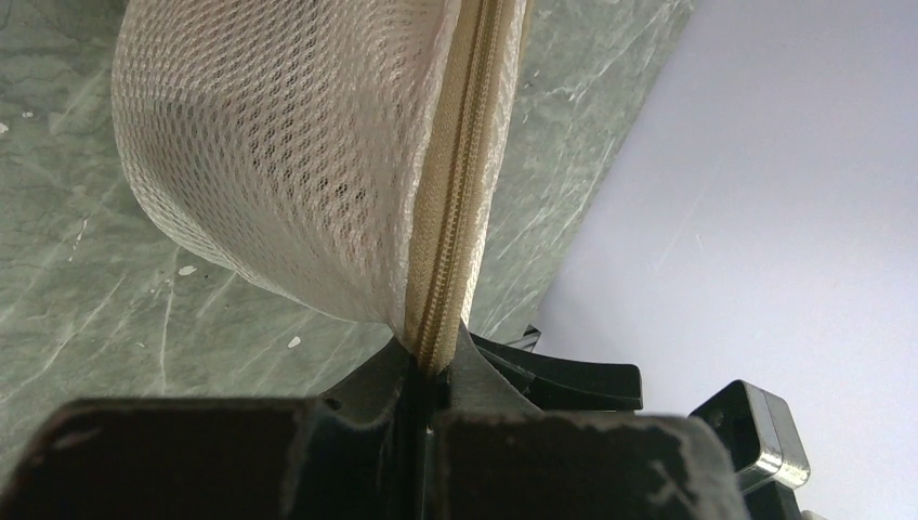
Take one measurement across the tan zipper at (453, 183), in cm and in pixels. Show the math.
True size ≈ 1.3 cm
Endpoints: (421, 178), (483, 189)
Apparent size = √((483 - 421)² + (189 - 178)²) = 63 px
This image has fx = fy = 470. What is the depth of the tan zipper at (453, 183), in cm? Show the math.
Distance from the camera = focal length × true size / apparent size = 470 × 1.3 / 63 = 9.7 cm
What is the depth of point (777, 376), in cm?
56.8
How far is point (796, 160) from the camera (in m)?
0.553
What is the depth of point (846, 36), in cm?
52.7
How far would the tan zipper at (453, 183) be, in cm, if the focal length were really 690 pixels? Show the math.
Distance from the camera = focal length × true size / apparent size = 690 × 1.3 / 63 = 14.2 cm
